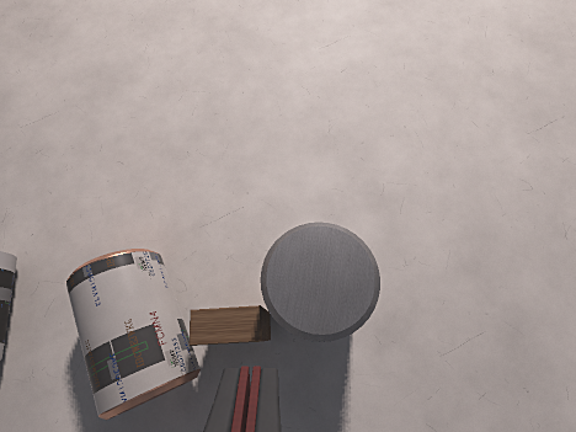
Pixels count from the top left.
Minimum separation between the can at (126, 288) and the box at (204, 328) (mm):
11
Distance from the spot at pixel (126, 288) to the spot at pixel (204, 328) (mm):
69
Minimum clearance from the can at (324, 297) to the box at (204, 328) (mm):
5
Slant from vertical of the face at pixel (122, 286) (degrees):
66
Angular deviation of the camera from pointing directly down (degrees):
20
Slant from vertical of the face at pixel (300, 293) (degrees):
90
